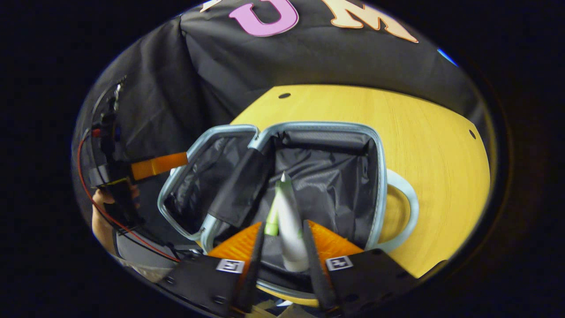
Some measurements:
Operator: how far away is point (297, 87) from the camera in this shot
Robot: 57 cm from the camera.
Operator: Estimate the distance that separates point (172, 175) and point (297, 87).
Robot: It comes to 63 cm.
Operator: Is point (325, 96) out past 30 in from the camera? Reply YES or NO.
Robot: NO.
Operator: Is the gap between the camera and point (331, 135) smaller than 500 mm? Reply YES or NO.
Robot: YES.
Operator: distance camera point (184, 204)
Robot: 28 cm.
